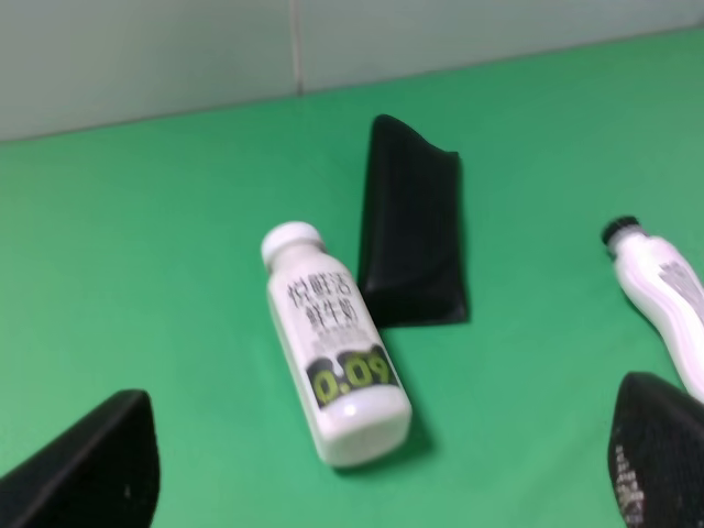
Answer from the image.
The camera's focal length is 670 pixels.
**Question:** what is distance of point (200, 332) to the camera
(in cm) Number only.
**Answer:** 35.7

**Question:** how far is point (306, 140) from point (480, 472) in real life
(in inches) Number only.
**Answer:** 10.6

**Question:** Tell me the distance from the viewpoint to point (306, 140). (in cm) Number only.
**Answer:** 48.7

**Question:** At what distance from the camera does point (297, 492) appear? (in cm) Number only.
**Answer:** 31.3

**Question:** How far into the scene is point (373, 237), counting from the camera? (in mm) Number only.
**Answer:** 361

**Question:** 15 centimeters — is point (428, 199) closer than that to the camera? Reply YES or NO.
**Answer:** NO.

